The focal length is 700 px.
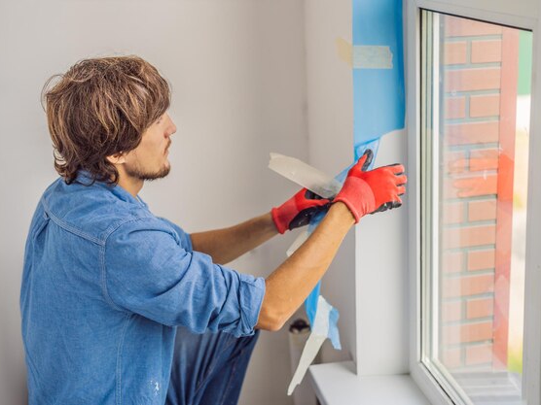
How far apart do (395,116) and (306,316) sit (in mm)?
832

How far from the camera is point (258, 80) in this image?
2042 mm

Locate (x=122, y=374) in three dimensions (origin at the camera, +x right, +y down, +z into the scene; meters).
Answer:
(-0.32, 0.37, 1.50)

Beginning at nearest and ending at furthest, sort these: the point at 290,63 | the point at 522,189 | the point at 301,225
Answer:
the point at 522,189 < the point at 301,225 < the point at 290,63

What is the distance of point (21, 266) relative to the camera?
2012 millimetres

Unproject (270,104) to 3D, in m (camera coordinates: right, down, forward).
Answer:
(0.00, -0.29, 2.07)

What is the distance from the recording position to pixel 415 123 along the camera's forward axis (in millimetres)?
1639

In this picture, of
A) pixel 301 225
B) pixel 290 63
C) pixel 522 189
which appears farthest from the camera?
pixel 290 63

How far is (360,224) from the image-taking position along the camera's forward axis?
1.74 m

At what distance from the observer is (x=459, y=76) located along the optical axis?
152cm

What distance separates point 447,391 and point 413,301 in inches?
9.3

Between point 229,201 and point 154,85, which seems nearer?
point 154,85

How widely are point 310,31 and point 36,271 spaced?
0.99 m

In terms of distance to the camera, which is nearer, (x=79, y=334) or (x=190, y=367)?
(x=79, y=334)

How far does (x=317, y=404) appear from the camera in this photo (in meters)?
2.10

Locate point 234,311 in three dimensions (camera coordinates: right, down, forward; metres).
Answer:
(-0.07, 0.21, 1.37)

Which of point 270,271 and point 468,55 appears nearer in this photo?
point 468,55

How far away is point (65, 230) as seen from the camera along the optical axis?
4.69 ft

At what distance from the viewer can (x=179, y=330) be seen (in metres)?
1.90

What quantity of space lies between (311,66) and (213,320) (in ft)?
2.99

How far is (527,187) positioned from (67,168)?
0.92 meters

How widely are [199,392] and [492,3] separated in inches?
48.4

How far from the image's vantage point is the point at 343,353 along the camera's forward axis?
2045 millimetres
